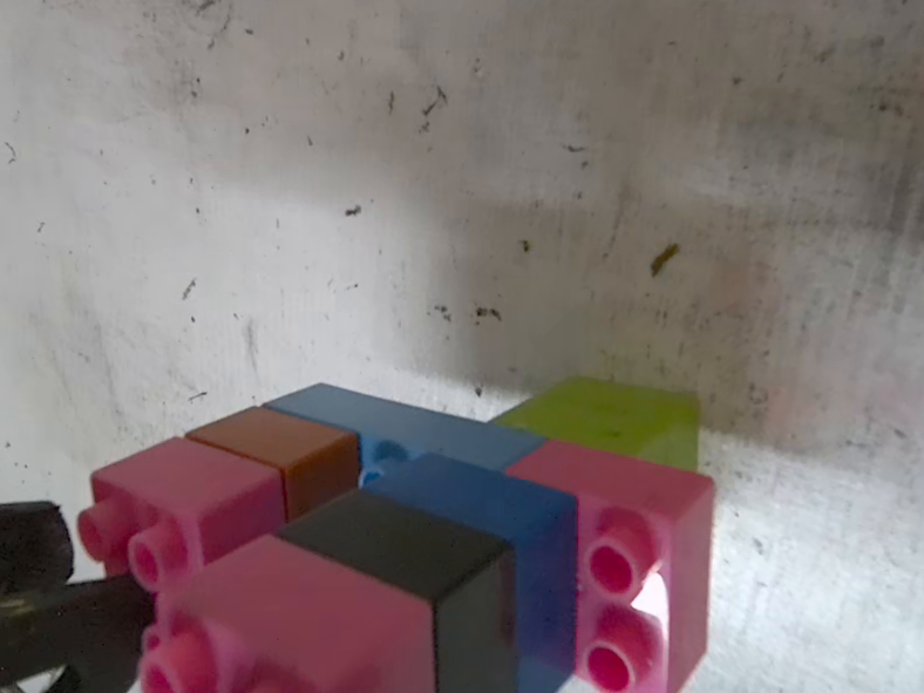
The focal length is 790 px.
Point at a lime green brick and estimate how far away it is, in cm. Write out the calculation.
Location: (599, 414)
Endpoints: (535, 397), (698, 434)
Apparent size = √((698 - 535)² + (434 - 397)²) = 167 px
Actual size ≈ 3.5 cm
Depth = focal length × actual size / apparent size = 790 × 3.5 / 167 = 16.6 cm
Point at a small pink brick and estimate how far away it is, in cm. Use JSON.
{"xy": [646, 507], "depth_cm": 12.6}
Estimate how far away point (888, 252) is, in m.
0.144
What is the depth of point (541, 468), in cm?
14.2
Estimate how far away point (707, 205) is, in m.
0.161
